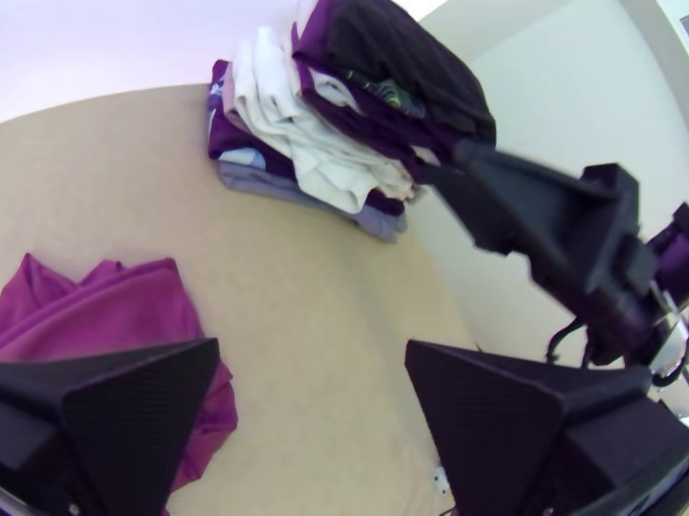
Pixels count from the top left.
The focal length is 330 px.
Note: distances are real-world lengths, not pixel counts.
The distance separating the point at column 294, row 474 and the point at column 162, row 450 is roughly 25.9 cm.
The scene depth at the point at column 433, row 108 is 32.1 cm.
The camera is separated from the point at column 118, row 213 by 24.1 cm.
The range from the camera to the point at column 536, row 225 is 12.8 cm.
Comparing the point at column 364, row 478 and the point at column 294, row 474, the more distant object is the point at column 364, row 478.
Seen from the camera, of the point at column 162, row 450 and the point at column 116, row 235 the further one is the point at column 116, row 235.
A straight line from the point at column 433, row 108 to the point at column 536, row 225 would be 24.3 cm long.
